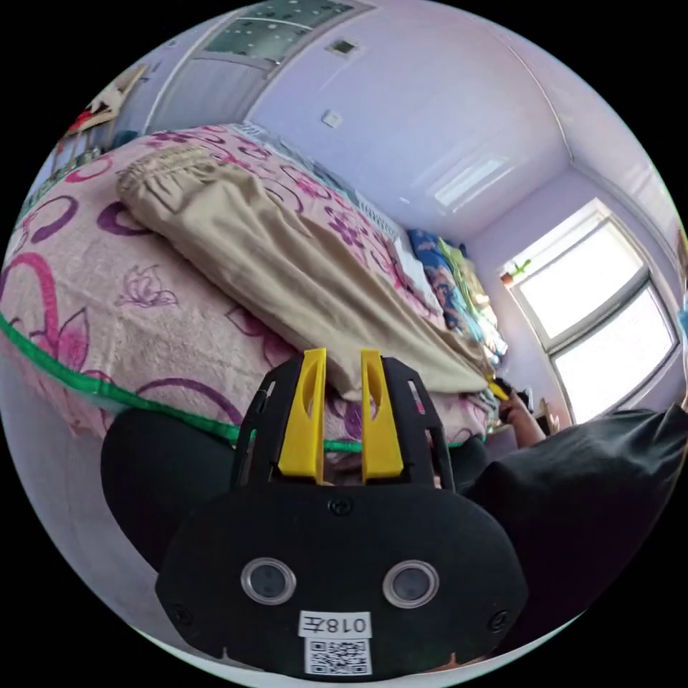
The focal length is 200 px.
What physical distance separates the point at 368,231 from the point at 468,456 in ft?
3.734

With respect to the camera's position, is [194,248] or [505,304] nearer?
[194,248]

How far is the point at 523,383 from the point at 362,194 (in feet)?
7.280

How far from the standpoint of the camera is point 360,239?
77.8 cm

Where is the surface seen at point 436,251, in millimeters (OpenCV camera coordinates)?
(772, -842, 1510)

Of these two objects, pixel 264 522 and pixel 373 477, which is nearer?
pixel 264 522

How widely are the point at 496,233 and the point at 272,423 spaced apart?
2.709 metres

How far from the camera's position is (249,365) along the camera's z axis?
24.4 centimetres

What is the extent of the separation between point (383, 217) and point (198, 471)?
78.65 inches

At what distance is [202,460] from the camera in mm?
164

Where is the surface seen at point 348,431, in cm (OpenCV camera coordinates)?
(0.4, 14.1, 33.5)

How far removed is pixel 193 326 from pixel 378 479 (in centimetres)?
25.1

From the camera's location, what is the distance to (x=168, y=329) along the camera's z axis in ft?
0.579

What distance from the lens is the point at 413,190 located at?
1.501 meters

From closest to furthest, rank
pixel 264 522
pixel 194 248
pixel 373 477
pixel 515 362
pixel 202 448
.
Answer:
pixel 264 522, pixel 373 477, pixel 202 448, pixel 194 248, pixel 515 362

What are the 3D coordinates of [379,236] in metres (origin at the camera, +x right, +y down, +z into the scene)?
(0.195, -0.664, 1.066)

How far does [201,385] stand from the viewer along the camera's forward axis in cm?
19.3

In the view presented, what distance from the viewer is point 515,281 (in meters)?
1.563

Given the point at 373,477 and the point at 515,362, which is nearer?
the point at 373,477

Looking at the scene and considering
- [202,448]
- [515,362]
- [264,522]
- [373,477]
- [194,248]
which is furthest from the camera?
[515,362]

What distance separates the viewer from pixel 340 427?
325 millimetres

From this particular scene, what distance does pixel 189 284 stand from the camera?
0.690 ft

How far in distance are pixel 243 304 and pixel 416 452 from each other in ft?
0.900
